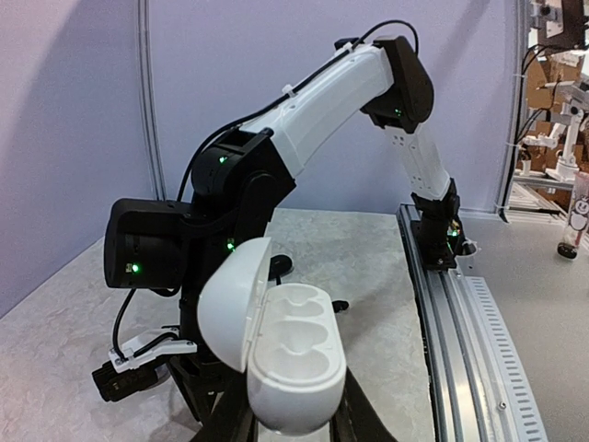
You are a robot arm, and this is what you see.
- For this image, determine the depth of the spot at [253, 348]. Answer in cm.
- 7.1 centimetres
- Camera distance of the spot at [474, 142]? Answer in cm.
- 70.2 centimetres
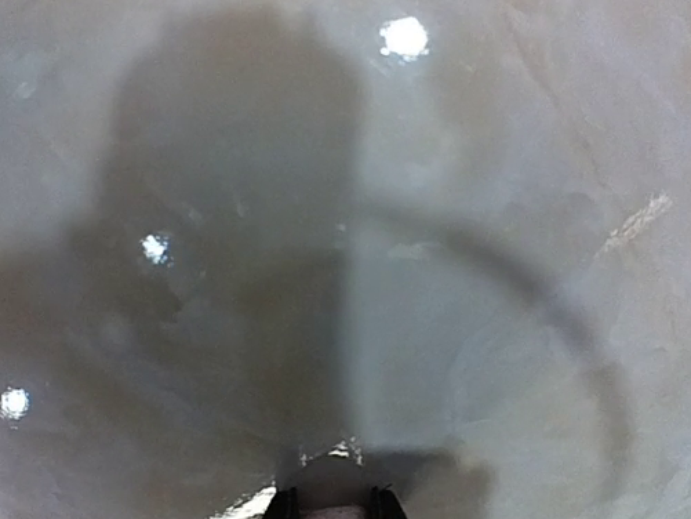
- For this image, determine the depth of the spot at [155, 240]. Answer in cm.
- 7.1 centimetres
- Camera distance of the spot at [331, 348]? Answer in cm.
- 7.9 centimetres
